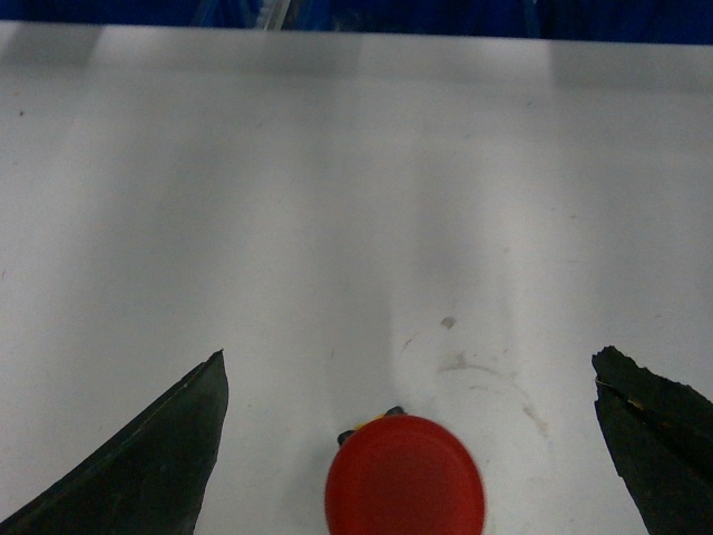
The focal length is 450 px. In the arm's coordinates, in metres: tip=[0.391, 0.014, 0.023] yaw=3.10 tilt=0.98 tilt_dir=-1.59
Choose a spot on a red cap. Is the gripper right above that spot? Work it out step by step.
Red cap: pixel (406, 477)
Going straight down, the gripper lands at: (399, 424)
Offset right in the picture ≈ -0.001 m
Offset up in the picture ≈ -0.020 m
Picture right, in the arm's axes = (cos(yaw), sin(yaw)) = (cos(3.10), sin(3.10)) = (-0.999, 0.042)
Picture up, in the arm's axes = (-sin(yaw), cos(yaw)) = (-0.042, -0.999)
Move = offset right * picture right + offset up * picture up = -0.001 * (-0.999, 0.042) + (-0.020) * (-0.042, -0.999) = (0.002, 0.020) m
New position = tip + move = (0.391, 0.014) + (0.002, 0.020) = (0.393, 0.034) m
Distance to move = sqrt(0.002^2 + 0.020^2) = 0.02010 m
Lined up (within 0.02 m)? 0.02010 >= 0.02, so no
